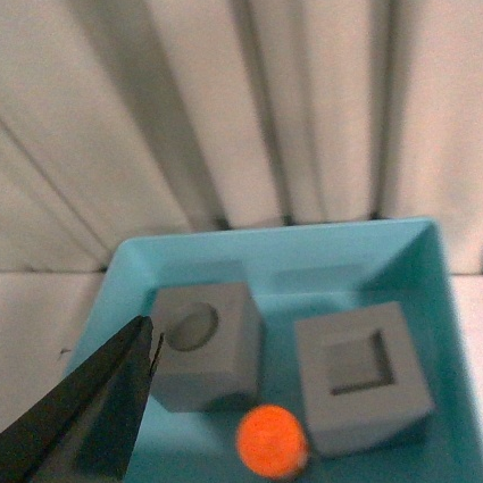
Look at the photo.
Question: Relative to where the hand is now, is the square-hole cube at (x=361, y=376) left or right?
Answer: The answer is right.

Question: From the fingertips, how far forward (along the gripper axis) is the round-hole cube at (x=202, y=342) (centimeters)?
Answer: 20.0 centimeters forward.

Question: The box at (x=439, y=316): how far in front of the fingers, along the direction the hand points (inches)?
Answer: 8.3 inches in the pointing direction.

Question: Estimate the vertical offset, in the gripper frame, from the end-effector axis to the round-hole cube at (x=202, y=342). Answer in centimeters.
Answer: The TCP, moving up or down in the gripper's frame to center on the round-hole cube at (x=202, y=342), needs to go 21.0 centimeters down.

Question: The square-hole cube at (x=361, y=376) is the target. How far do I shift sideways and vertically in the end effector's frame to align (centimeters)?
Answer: Go 5.3 centimeters to the right and 20.2 centimeters down.

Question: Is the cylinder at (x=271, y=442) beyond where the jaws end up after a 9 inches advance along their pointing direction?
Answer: no

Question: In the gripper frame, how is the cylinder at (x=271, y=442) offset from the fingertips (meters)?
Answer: Using the gripper's own axes, the move from the fingertips to the cylinder at (x=271, y=442) is 0.015 meters to the left, 0.225 meters down and 0.118 meters forward.

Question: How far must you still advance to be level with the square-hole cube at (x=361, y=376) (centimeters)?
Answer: It's 15.7 centimeters.

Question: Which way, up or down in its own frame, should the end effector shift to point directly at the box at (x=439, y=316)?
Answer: For pointing at the box at (x=439, y=316), the required vertical shift in the end effector's frame is down.

